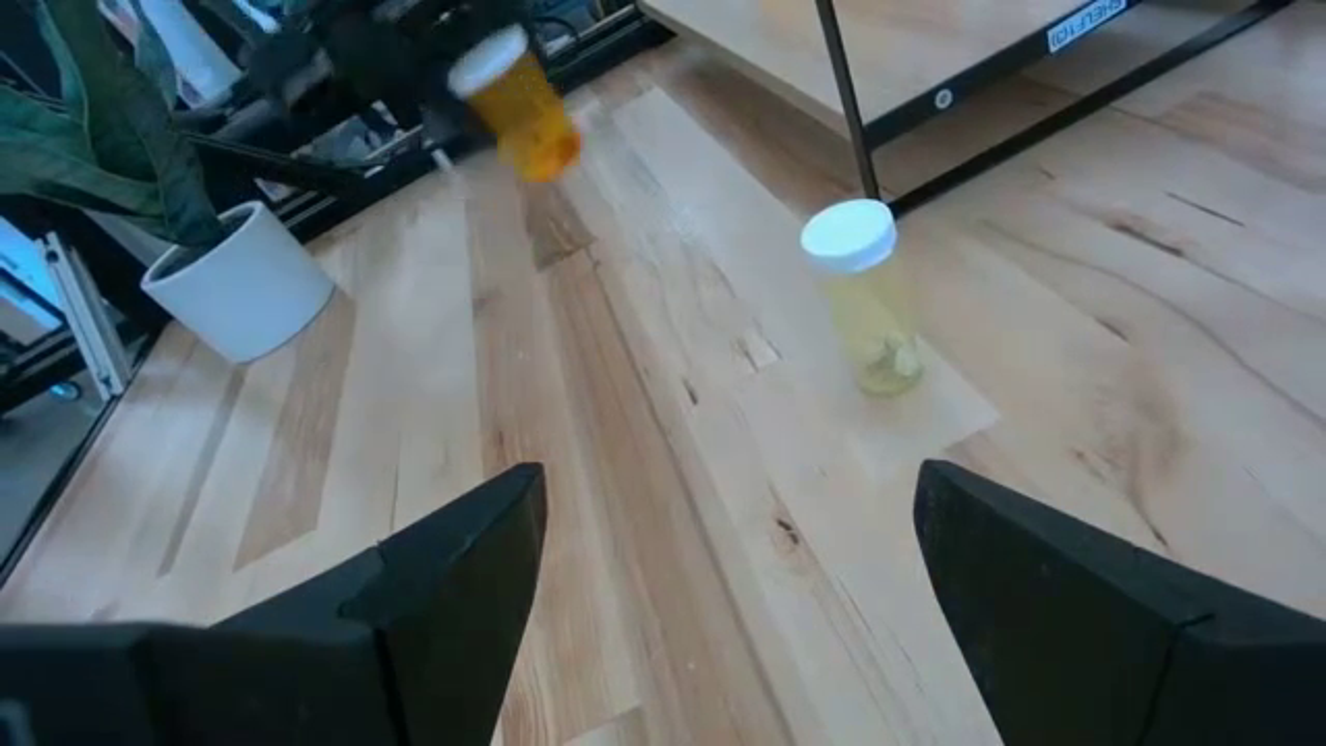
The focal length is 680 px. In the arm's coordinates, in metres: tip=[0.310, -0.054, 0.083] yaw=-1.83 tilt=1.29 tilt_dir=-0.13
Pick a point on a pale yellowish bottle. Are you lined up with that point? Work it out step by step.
Pale yellowish bottle: at (860, 295)
Spot straight below the gripper: (863, 718)
Offset right in the picture ≈ 0.033 m
Offset up in the picture ≈ 0.095 m
Picture right, in the arm's axes = (cos(yaw), sin(yaw)) = (cos(-1.83), sin(-1.83)) = (-0.256, -0.967)
Picture up, in the arm's axes = (-sin(yaw), cos(yaw)) = (0.967, -0.256)
Move = offset right × picture right + offset up × picture up = 0.033 × (-0.256, -0.967) + 0.095 × (0.967, -0.256) = (0.083, -0.056) m
New position = tip + move = (0.310, -0.054) + (0.083, -0.056) = (0.393, -0.110) m
Distance to move = √(0.083² + (-0.056)²) = 0.100 m
Lined up (within 0.02 m)? 0.100 ≥ 0.02, so no
